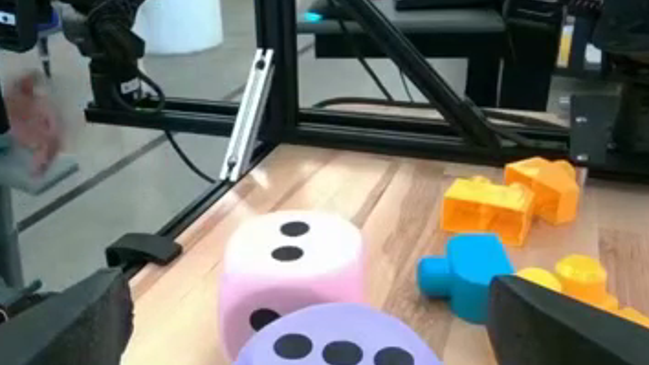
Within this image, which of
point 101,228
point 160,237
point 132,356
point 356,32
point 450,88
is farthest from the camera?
point 101,228

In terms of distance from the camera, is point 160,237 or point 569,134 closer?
point 160,237

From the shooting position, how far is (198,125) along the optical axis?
28.08 inches

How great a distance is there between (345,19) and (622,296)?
0.660 metres

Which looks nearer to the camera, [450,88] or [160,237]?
[160,237]

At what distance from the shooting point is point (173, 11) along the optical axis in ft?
13.388

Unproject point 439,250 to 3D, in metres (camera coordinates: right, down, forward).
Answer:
(0.087, 0.053, 0.477)

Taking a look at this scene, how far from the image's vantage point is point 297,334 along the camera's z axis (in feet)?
0.863

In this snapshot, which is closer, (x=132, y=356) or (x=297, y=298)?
(x=297, y=298)

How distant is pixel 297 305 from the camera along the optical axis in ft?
1.009

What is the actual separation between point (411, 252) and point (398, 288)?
51 millimetres

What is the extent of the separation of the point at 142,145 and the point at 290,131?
92.77 inches

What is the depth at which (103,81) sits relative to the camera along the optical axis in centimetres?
72.8

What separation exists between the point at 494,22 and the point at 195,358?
0.758m

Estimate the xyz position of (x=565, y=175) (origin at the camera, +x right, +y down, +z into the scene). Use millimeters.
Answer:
(200, -6, 527)

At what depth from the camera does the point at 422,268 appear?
1.359ft

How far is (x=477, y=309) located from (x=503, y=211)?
0.361 feet

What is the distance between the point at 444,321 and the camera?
15.61 inches

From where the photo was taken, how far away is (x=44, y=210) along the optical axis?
226.2cm

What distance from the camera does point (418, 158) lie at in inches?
25.13

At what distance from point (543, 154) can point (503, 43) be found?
0.394 m

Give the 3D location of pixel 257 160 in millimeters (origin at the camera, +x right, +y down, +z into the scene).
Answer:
(-73, -23, 641)

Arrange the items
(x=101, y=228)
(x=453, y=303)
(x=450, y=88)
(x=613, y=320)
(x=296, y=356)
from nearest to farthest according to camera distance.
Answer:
(x=613, y=320) → (x=296, y=356) → (x=453, y=303) → (x=450, y=88) → (x=101, y=228)
